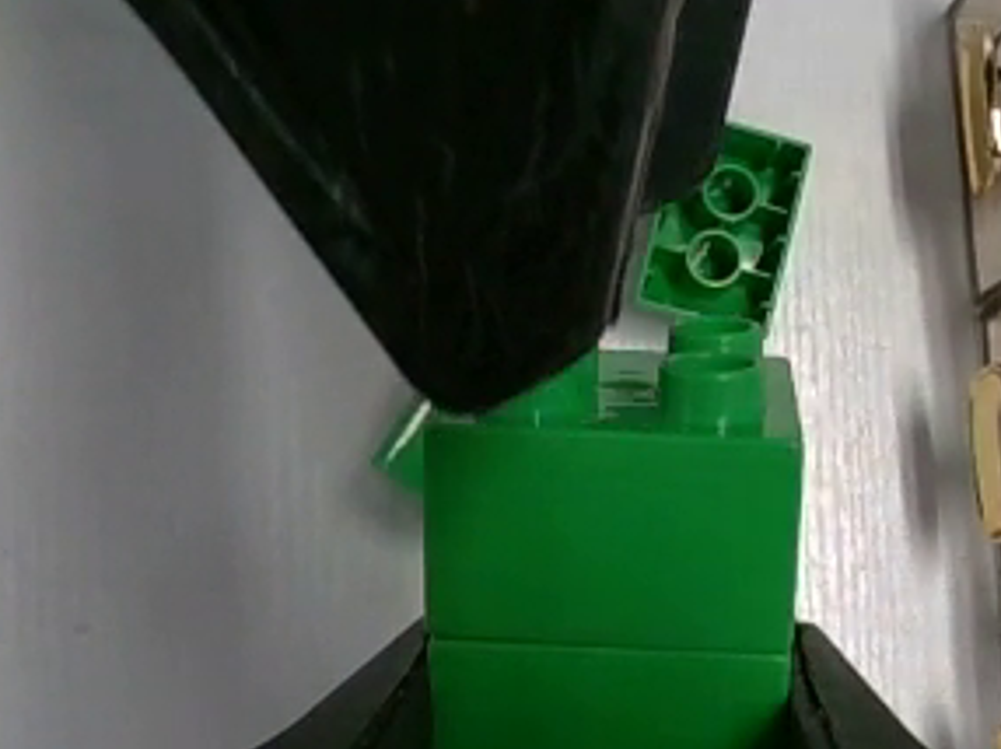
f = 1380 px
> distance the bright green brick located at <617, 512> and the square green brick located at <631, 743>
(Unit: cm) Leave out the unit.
2.2
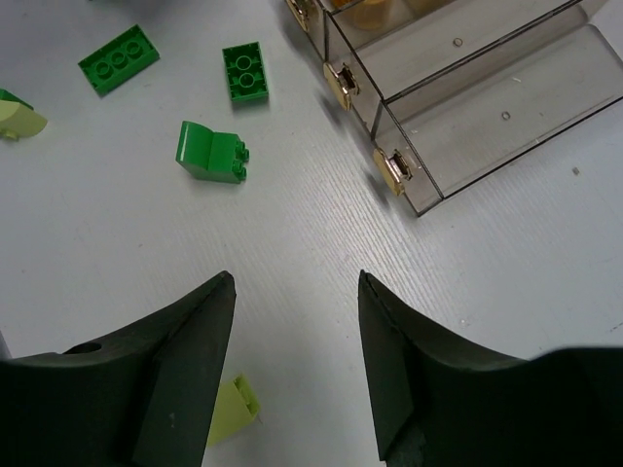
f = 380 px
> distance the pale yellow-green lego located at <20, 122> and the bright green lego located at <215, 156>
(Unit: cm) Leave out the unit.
17.7
